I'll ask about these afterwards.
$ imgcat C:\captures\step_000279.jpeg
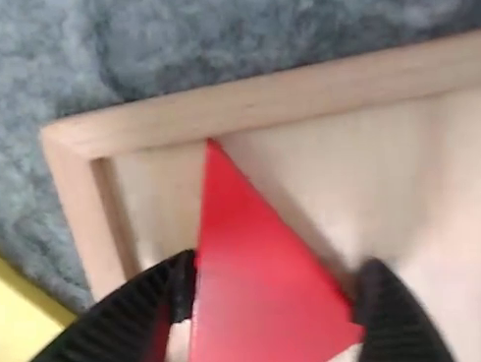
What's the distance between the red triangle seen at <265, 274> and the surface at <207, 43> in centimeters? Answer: 6.0
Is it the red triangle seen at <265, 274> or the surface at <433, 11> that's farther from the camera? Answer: red triangle seen at <265, 274>
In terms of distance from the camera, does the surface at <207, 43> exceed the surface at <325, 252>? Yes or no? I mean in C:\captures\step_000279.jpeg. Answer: No
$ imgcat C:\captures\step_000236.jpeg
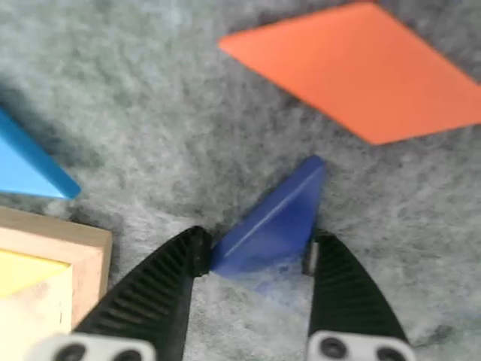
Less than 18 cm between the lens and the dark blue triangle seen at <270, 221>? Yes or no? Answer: Yes
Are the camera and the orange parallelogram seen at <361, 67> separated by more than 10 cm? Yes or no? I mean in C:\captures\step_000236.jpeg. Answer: No
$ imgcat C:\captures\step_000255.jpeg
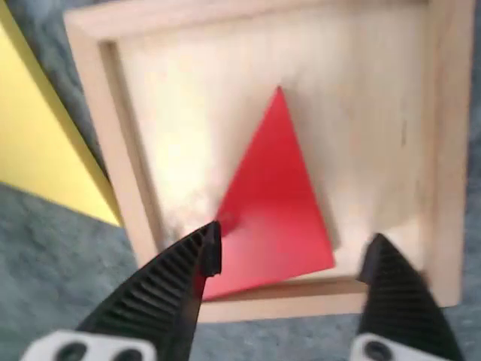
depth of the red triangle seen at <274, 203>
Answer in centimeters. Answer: 13.1
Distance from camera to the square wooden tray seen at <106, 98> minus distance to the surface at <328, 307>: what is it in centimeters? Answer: -3.0
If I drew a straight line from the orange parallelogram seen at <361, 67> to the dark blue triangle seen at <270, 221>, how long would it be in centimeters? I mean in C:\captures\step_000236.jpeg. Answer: 4.9
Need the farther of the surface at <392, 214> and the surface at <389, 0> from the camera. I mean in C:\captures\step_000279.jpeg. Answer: surface at <392, 214>
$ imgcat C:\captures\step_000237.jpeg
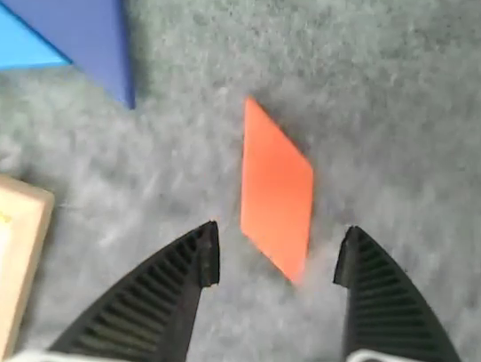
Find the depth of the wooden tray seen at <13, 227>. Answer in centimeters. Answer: 14.9
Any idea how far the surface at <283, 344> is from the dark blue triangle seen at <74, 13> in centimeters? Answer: 15.0
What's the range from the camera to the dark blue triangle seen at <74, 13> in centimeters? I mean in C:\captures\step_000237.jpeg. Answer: 12.8
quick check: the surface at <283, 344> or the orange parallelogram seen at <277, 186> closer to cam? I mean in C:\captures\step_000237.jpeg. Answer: orange parallelogram seen at <277, 186>
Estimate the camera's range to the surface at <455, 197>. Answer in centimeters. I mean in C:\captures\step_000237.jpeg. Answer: 15.4
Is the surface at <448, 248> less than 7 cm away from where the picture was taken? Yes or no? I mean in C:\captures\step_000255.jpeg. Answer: No
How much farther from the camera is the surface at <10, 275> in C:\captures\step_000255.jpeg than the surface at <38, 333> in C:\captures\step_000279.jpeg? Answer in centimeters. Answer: 3.5
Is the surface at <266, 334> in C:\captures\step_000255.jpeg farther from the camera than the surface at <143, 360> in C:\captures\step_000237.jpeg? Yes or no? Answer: Yes
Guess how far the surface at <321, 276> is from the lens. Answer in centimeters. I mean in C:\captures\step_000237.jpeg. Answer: 16.4
